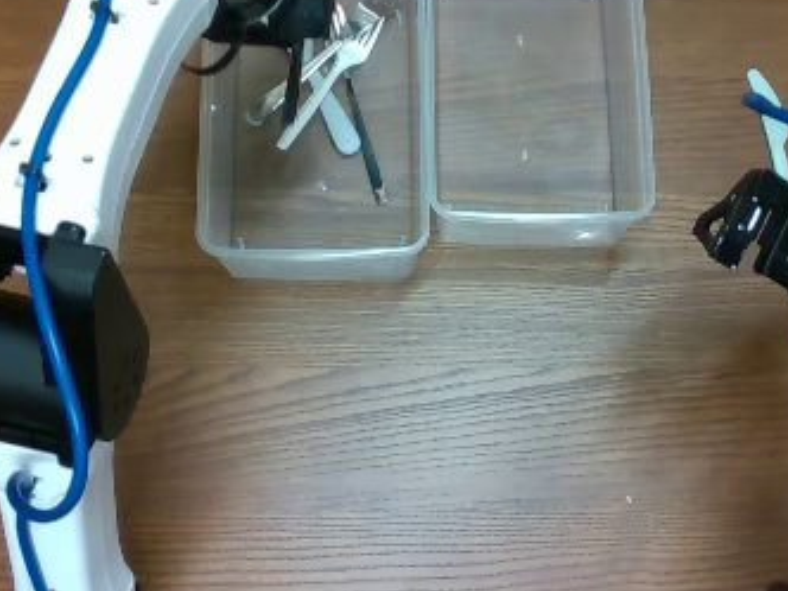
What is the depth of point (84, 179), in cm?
48.6
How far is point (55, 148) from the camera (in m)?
0.491
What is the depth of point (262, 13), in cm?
71.5
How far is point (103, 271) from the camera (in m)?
0.468
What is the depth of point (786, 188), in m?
0.705
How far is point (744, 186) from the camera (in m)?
0.708
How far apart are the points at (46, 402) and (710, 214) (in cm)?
45.9
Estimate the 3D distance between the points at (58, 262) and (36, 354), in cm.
6.7
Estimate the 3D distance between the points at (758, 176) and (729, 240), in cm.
4.5
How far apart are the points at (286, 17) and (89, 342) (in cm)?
33.1
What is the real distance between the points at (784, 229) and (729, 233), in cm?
3.5
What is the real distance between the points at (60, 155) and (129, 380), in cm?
12.0
